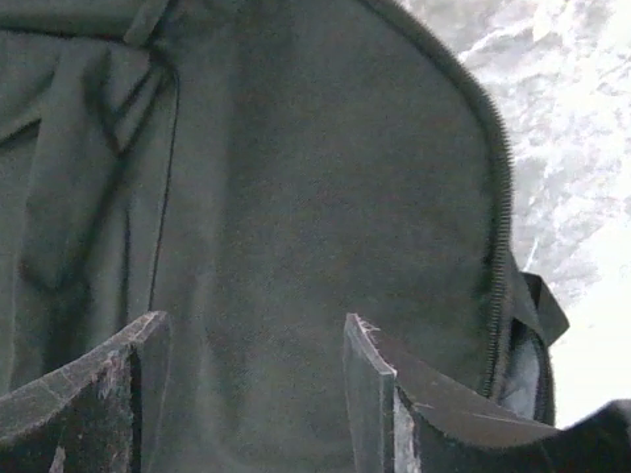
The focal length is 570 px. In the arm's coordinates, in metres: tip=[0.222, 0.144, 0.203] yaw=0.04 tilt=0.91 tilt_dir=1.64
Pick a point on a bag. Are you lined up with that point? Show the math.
Bag: at (45, 150)
Going straight down, the gripper lands at: (283, 307)
Gap right in the image ≈ -0.120 m
Gap up in the image ≈ 0.080 m
Image right, in the arm's axes = (cos(yaw), sin(yaw)) = (cos(0.04), sin(0.04)) = (0.999, 0.040)
Image up, in the arm's axes = (-sin(yaw), cos(yaw)) = (-0.040, 0.999)
Move = gap right × image right + gap up × image up = -0.120 × (0.999, 0.040) + 0.080 × (-0.040, 0.999) = (-0.123, 0.075) m
New position = tip + move = (0.222, 0.144) + (-0.123, 0.075) = (0.099, 0.219) m
Length of the move = √((-0.123)² + 0.075²) = 0.144 m
Lined up (within 0.02 m)? 0.144 ≥ 0.02, so no
